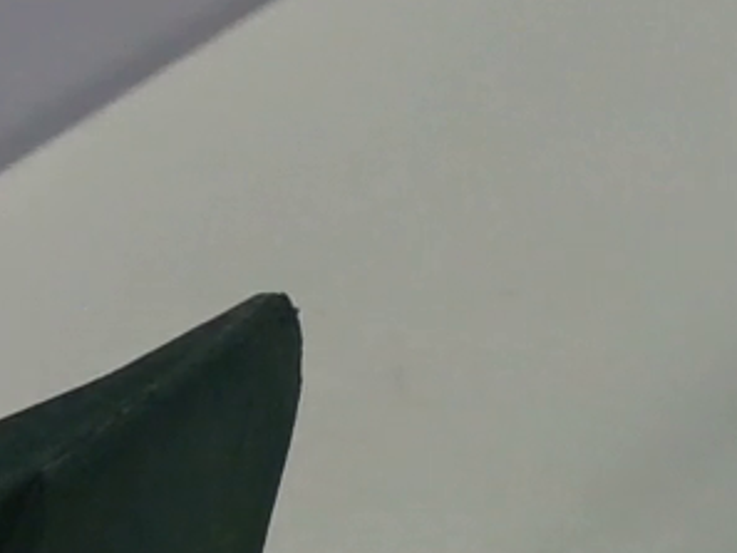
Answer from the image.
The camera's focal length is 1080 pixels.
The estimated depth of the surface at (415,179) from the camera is 0.489 m.
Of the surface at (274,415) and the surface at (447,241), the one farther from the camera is the surface at (447,241).
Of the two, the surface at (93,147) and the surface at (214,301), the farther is the surface at (93,147).
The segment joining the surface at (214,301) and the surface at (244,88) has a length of 0.124 m.
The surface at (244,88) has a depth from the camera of 0.566 m.
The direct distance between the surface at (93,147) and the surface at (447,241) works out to 0.216 m.
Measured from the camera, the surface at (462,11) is 0.532 m away.
